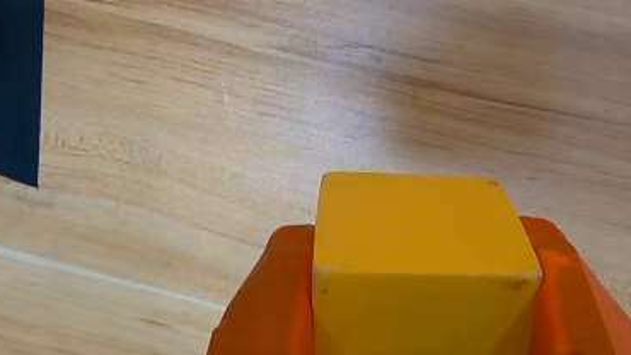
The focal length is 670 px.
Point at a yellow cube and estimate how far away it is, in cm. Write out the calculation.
Location: (425, 260)
Edge pixels: (314, 287), (532, 296)
Apparent span = sqrt((532 - 314)^2 + (296 - 287)^2) = 218 px
Real span ≈ 3.8 cm
Distance from the camera = focal length * real span / apparent span = 670 * 3.8 / 218 = 11.7 cm
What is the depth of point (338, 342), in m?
0.120
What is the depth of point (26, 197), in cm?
23.4
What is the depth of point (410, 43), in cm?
19.9
